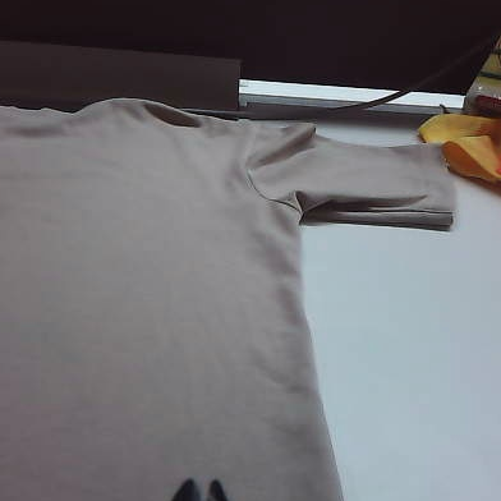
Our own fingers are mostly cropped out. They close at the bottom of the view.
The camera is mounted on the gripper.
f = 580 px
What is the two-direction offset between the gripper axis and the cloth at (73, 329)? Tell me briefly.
Shift 10.0 cm left and 12.6 cm down.
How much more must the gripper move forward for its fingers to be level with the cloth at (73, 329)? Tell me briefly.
Approximately 20.7 cm.
